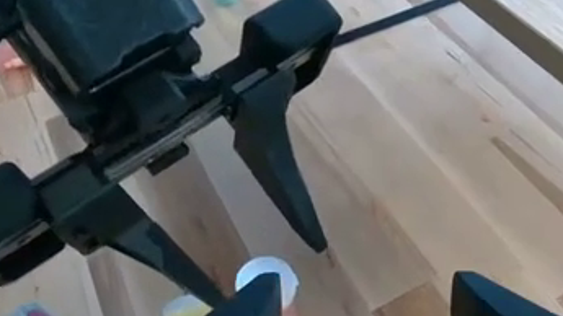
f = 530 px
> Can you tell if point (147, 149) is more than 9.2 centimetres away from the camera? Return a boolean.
true
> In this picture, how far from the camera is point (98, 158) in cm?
about 21.3 centimetres
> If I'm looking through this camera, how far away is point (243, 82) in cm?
about 25.2 centimetres
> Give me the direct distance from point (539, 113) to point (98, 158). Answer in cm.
about 29.6 centimetres
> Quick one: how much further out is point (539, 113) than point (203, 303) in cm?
about 8.9 centimetres
